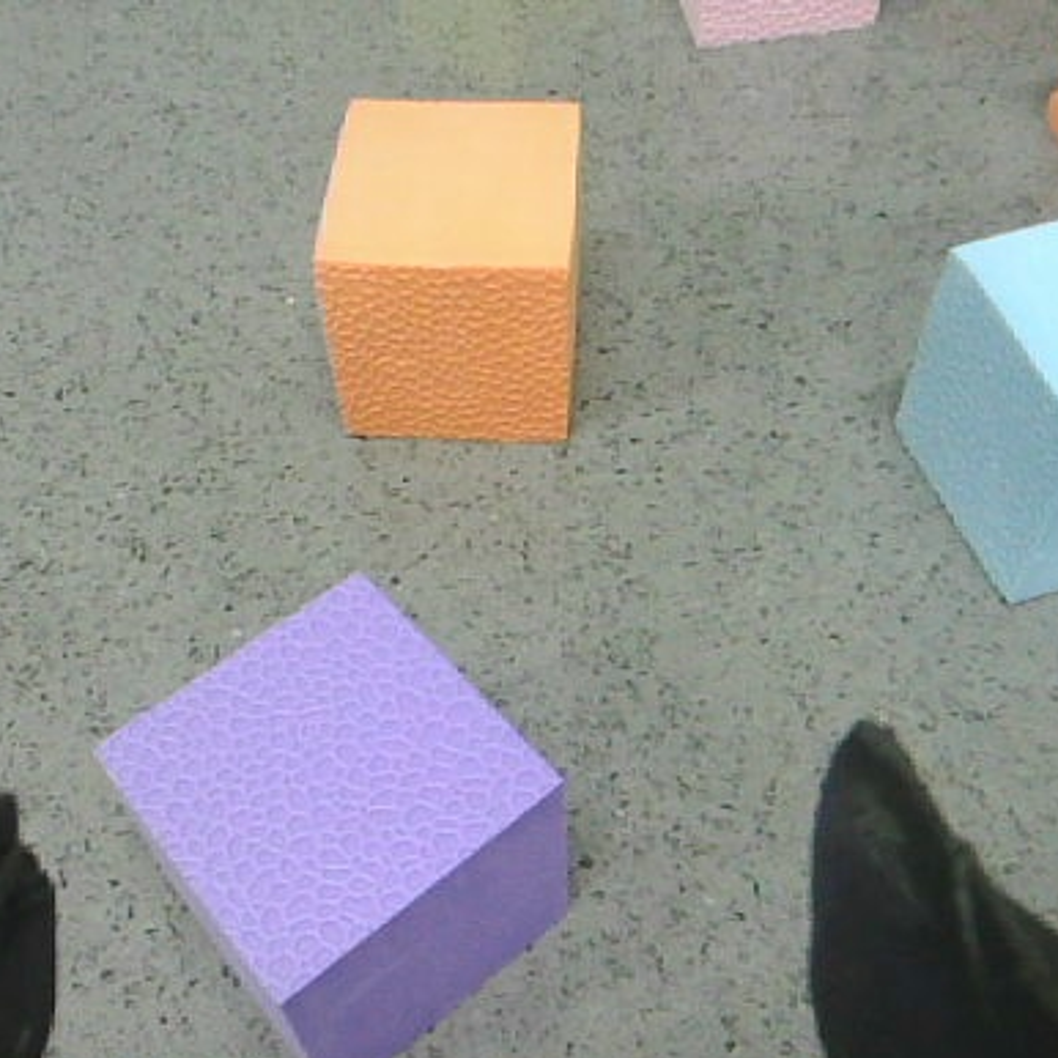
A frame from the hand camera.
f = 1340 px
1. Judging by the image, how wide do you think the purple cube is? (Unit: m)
0.060
